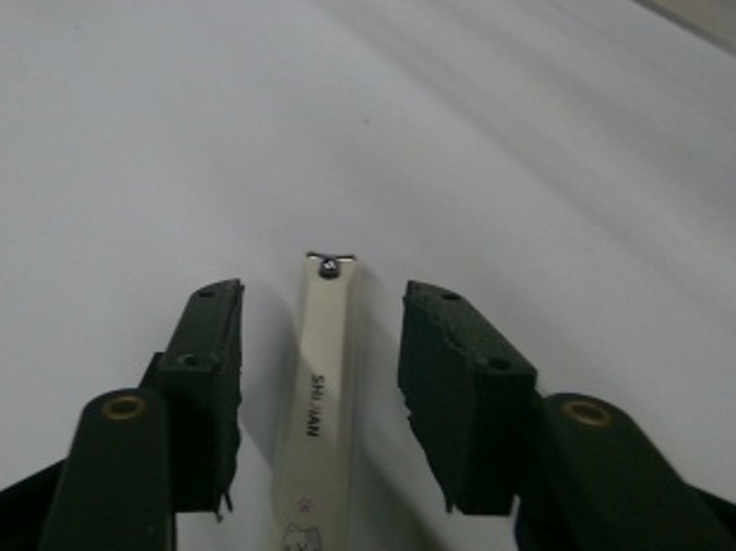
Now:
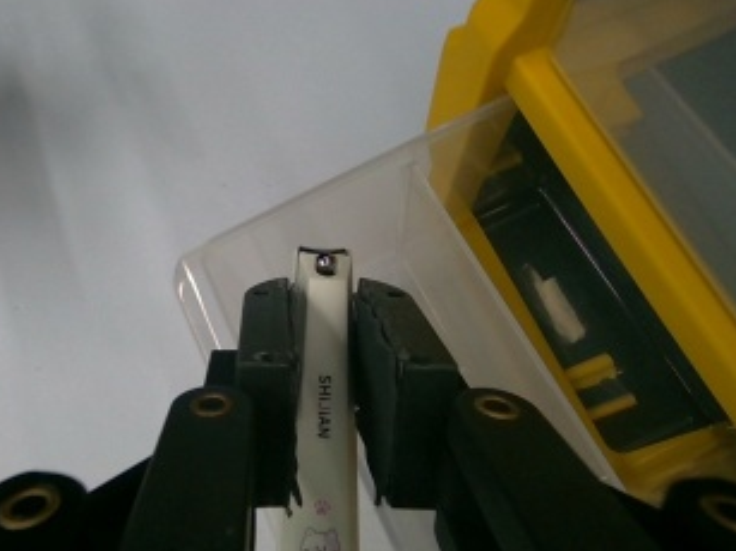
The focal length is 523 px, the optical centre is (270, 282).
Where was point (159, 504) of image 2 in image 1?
on the gripper
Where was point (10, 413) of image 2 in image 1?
[51, 91]
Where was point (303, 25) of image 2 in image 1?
out of view
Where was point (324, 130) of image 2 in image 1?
out of view
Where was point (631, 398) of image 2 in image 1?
out of view
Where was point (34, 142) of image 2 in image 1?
out of view
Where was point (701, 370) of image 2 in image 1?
out of view
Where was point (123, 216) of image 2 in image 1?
out of view
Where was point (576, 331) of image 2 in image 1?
out of view
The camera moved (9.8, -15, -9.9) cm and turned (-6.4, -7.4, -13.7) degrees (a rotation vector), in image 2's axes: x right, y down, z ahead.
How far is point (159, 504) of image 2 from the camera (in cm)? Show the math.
In image 1: it moves with the camera, so can't triangulate
Estimated depth ≈ 5.2 cm
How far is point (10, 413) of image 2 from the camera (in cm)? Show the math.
In image 1: (51, 91)
Lens distortion: small
With the camera's turn undone = (51, 91) rotated by (6.4, 7.4, 13.7) degrees = (175, -9)
Disparity in y = -9 - 413 = -422 px
Pixels from centre = -9 - 282 = -291 px
Depth = (focal length · move down - pixels from centre · move ahead) / disparity = (523 · (-15) - (-291) · (-9.9)) / (-422) = (-7845 - 2880.9) / (-422) = -10725.9 / (-422) = 25.4 cm
